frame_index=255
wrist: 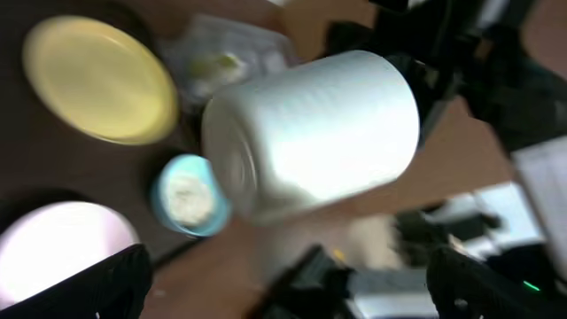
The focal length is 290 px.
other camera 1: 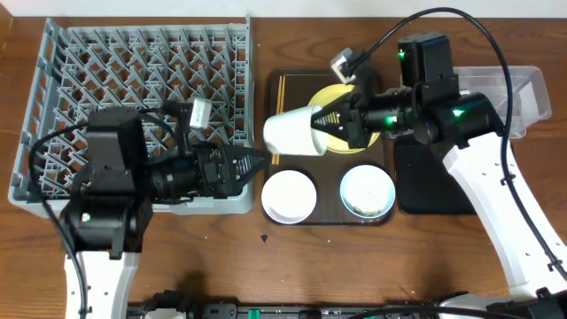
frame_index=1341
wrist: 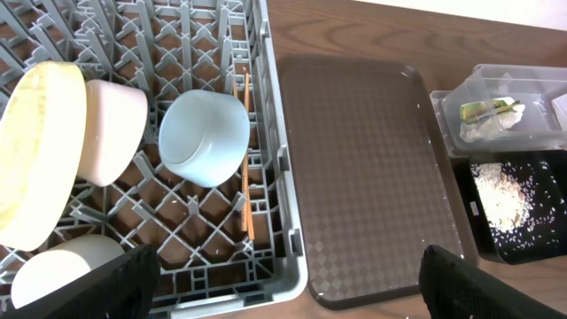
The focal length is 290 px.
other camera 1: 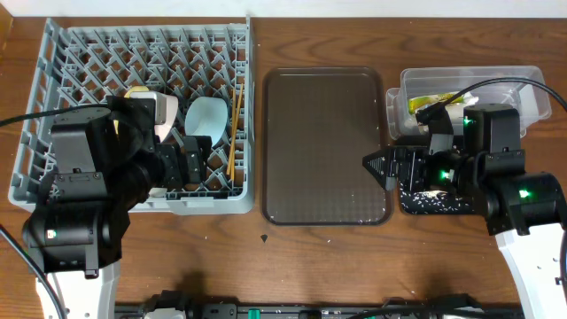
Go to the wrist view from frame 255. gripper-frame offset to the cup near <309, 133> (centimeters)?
right 1.1cm, up 2.8cm, forward 4.5cm
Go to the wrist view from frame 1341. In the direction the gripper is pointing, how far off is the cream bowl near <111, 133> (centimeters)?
19.2cm
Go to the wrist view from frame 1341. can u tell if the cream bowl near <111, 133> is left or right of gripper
left
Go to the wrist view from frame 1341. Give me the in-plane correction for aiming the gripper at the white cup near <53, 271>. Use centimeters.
left 19.6cm, down 11.9cm
